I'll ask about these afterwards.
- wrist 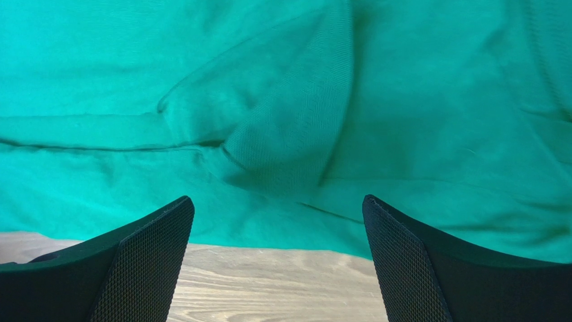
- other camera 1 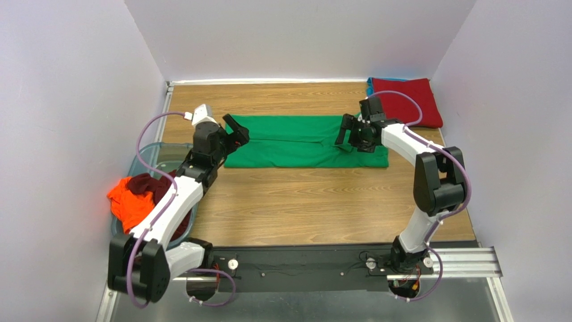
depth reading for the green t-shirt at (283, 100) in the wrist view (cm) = 18
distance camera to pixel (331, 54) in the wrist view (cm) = 16
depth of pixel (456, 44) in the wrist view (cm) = 14
